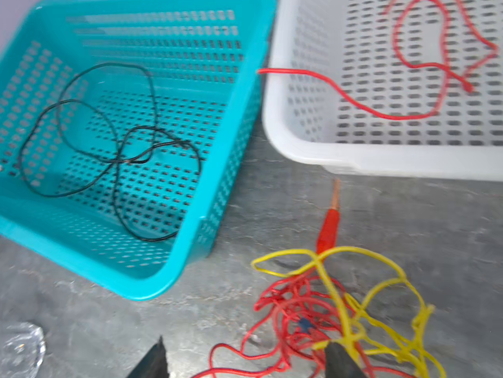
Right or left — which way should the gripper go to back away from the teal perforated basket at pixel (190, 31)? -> right
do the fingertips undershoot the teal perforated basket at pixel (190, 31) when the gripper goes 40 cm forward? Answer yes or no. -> no
